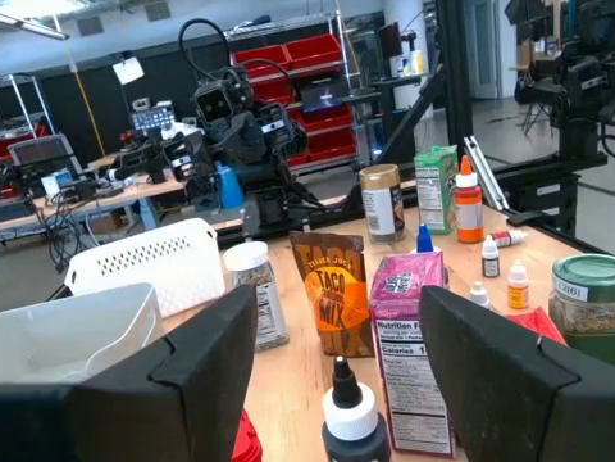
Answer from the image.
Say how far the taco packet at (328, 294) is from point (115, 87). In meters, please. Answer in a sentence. The estimated distance from point (115, 87) to the taco packet at (328, 294) is 4.82 m.
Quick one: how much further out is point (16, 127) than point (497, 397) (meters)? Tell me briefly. Depth-wise, point (16, 127) exceeds point (497, 397) by 4.28 m.
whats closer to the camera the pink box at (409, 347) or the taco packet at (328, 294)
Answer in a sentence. In the depth comparison of the pink box at (409, 347) and the taco packet at (328, 294), the closer one is the pink box.
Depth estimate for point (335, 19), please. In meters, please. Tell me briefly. The distance from the camera to point (335, 19) is 4.55 m.
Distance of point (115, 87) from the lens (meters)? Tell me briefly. Point (115, 87) is at a depth of 4.43 m.
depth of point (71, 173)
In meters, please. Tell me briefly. Point (71, 173) has a depth from the camera of 2.31 m.
